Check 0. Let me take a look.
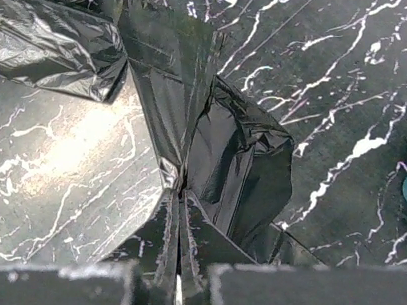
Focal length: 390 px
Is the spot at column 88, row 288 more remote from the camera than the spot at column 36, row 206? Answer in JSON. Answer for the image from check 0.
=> {"result": false}
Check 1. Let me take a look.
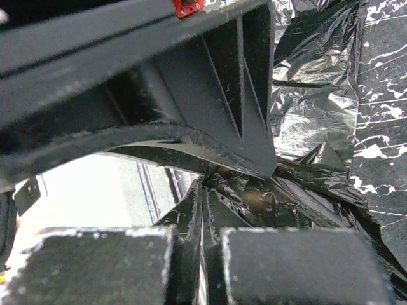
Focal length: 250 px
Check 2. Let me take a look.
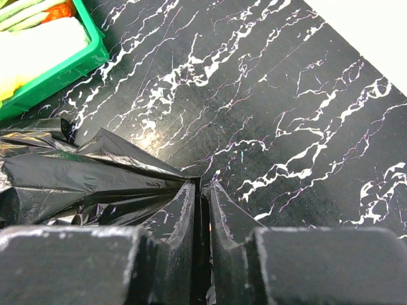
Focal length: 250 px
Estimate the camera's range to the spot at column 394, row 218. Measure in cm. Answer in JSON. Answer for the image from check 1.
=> {"result_cm": 27.2}
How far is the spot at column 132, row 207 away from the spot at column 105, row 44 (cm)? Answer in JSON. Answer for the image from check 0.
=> {"result_cm": 15.4}
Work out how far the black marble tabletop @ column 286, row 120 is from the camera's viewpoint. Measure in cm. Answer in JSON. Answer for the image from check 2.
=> {"result_cm": 38.4}
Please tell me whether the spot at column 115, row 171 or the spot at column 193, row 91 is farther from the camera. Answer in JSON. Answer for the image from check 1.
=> {"result": "spot at column 115, row 171"}
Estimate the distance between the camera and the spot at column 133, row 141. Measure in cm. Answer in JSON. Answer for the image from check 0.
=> {"result_cm": 37.0}
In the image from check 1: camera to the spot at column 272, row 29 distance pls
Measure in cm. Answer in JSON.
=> {"result_cm": 9.4}
